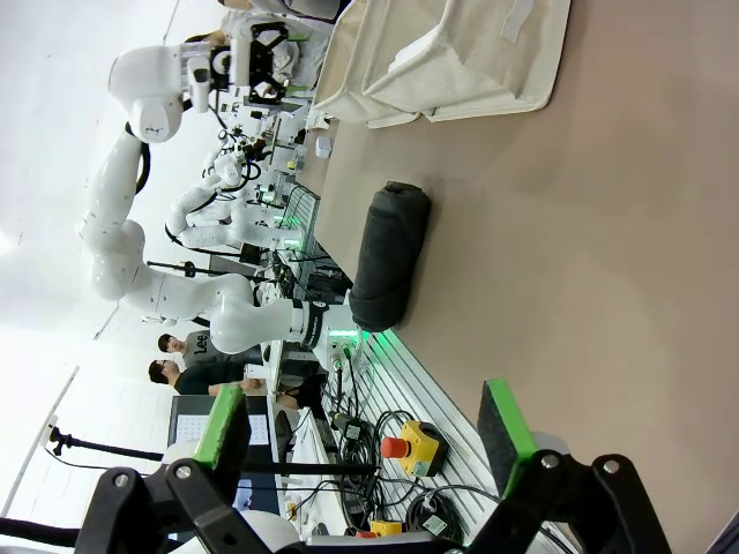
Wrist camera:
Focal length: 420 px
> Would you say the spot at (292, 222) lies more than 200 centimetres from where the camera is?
yep
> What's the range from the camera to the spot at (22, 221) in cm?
381.6 centimetres
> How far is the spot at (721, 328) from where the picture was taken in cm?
18.9 centimetres
